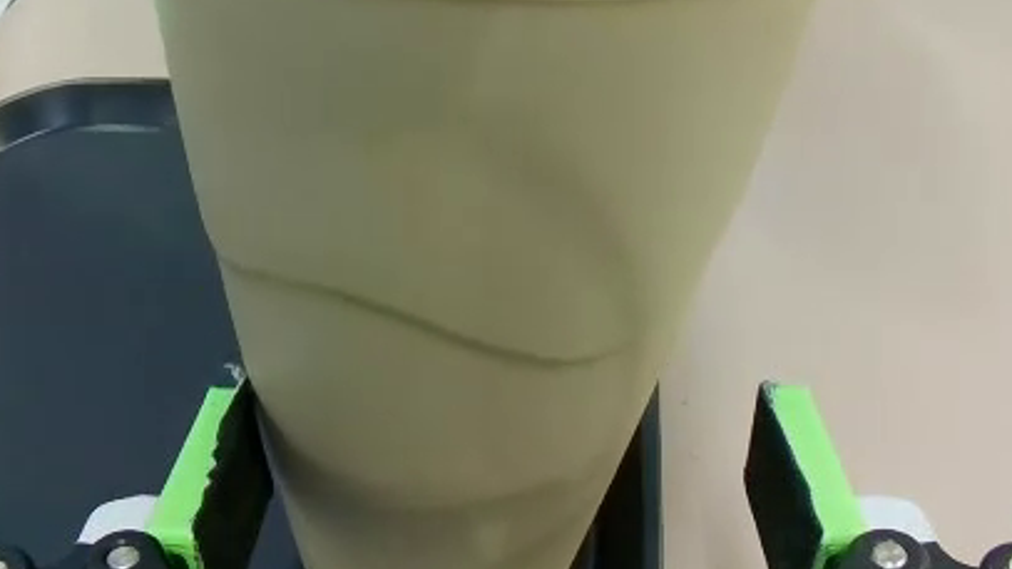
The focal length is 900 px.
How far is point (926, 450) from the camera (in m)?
0.21
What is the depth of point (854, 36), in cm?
36.1
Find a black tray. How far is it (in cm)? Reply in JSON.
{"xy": [3, 368], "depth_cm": 24.3}
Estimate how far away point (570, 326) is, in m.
0.10
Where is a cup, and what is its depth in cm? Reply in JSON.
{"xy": [486, 1], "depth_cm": 6.6}
